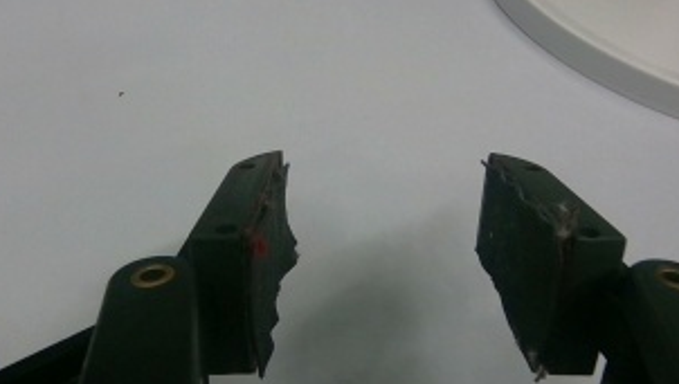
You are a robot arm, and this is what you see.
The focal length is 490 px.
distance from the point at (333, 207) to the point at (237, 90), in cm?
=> 6.0 cm
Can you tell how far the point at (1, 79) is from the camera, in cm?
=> 16.7 cm
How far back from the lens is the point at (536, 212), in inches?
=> 3.1 in
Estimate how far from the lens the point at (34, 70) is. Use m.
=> 0.172 m
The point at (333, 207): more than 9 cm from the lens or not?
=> Yes
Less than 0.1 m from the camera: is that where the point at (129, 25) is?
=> No
